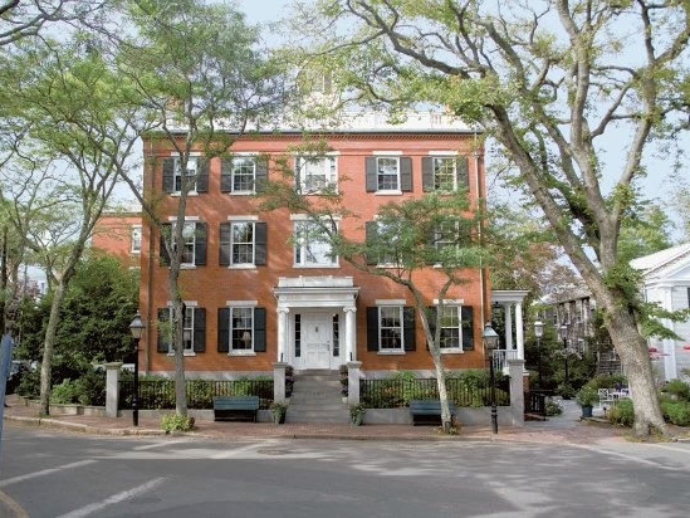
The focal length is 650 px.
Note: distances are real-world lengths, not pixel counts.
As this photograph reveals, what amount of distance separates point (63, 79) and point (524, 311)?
97.4ft

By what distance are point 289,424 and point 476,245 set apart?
26.2ft

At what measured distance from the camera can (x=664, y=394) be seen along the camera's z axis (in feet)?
77.6

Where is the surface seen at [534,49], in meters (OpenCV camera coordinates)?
(5.56, -6.13, 19.17)

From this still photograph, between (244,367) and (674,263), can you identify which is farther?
(674,263)

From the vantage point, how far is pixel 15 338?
119 feet

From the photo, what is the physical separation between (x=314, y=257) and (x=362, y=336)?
3.76 metres

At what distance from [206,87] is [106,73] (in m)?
3.12

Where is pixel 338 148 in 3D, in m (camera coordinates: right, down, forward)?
(-0.26, -4.55, 27.08)

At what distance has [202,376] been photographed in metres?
25.9

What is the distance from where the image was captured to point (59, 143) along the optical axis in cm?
2094

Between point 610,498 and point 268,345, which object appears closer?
point 610,498

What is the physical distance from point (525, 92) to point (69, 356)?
838 inches

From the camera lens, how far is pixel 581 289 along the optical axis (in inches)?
1677

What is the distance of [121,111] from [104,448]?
1055cm

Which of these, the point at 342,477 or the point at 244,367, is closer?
the point at 342,477

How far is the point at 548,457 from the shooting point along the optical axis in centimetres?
1366

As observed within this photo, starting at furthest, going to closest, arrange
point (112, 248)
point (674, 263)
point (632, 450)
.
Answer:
point (112, 248) → point (674, 263) → point (632, 450)

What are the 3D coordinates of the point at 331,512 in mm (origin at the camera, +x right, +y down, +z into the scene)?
(-174, 3183, 8218)

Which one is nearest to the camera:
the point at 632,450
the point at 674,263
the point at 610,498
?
the point at 610,498

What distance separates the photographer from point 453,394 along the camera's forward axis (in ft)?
70.1

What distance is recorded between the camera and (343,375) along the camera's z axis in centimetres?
2392

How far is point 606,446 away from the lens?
15597 millimetres
